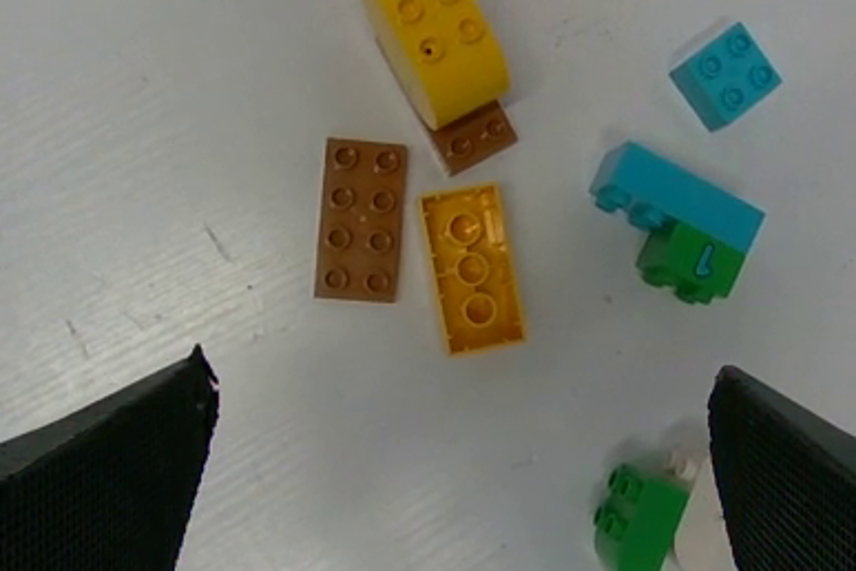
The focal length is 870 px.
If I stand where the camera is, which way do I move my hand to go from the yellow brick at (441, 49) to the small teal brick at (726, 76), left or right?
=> Right
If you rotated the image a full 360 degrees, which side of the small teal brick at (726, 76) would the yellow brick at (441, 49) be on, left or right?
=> Left
